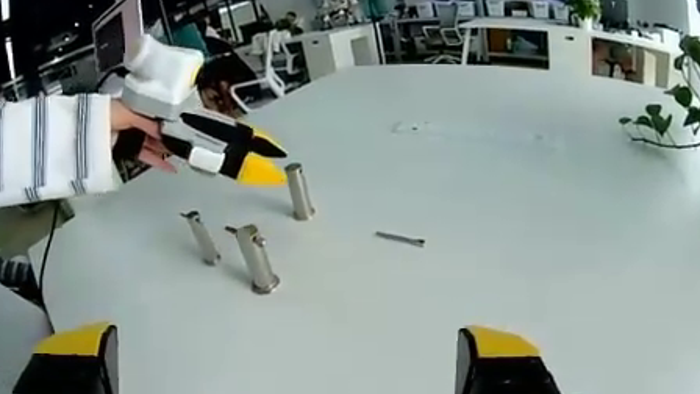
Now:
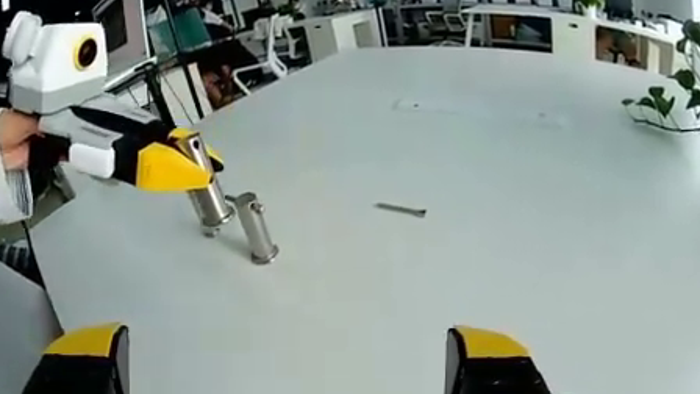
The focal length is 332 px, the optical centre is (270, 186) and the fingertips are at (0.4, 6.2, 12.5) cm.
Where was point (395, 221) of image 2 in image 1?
[395, 251]
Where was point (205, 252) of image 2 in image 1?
[206, 281]
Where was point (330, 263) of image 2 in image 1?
[330, 293]
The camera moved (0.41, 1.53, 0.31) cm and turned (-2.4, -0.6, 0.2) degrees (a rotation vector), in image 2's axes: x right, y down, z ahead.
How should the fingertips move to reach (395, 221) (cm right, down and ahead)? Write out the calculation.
Match in image 1: (395, 251)
Lens distortion: too large to triangulate
Depth by eye ≈ 29.3 cm
Right of the camera ≈ 11.6 cm
Down from the camera ≈ 3.3 cm
From the fingertips = (right, down, depth) - fingertips = (11.6, 3.3, 29.3) - (0.4, 6.2, 12.5) = (11.2, -2.9, 16.8) cm
Would the fingertips close on that exact spot? no
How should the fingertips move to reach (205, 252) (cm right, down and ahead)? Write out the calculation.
Match in image 1: (206, 281)
Lens distortion: too large to triangulate
Depth by eye ≈ 32.9 cm
Right of the camera ≈ -6.7 cm
Down from the camera ≈ 6.7 cm
From the fingertips = (right, down, depth) - fingertips = (-6.7, 6.7, 32.9) - (0.4, 6.2, 12.5) = (-7.1, 0.5, 20.4) cm
Would the fingertips close on that exact spot? no
